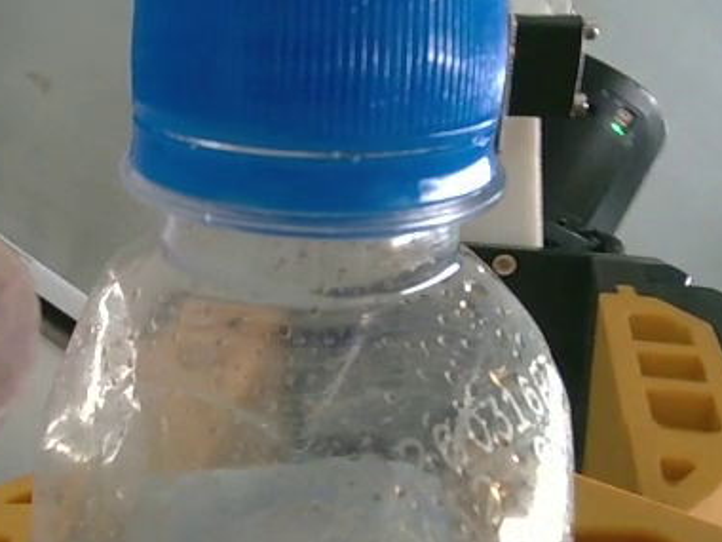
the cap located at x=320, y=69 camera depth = 5.9 cm
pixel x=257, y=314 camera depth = 6.4 cm
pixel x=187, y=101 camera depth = 6.1 cm
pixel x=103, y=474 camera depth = 6.0 cm
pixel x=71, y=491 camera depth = 6.1 cm
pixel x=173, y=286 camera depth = 6.8 cm
